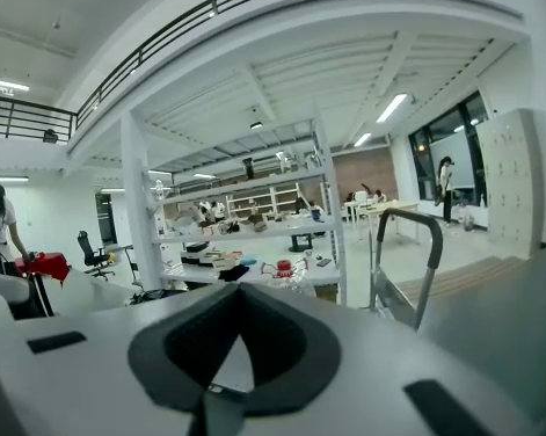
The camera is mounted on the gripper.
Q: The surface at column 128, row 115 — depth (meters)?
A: 1.441 meters
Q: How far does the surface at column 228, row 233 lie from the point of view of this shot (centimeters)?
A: 151.1 centimeters
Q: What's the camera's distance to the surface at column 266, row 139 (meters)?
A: 1.689 meters
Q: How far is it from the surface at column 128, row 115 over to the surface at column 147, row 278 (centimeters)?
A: 202.3 centimeters
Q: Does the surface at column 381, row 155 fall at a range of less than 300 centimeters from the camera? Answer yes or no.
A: No
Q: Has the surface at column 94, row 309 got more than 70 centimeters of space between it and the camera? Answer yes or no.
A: Yes
